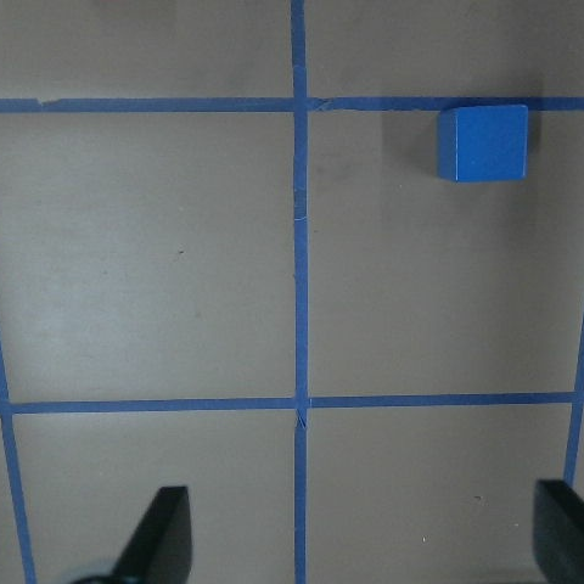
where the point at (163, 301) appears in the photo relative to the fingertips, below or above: Above
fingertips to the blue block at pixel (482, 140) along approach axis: 23.8 centimeters
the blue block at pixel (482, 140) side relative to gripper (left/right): Right
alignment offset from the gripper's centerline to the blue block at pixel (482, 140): Right: 9.9 centimeters, then up: 13.4 centimeters
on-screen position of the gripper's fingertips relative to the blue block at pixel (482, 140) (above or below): Below
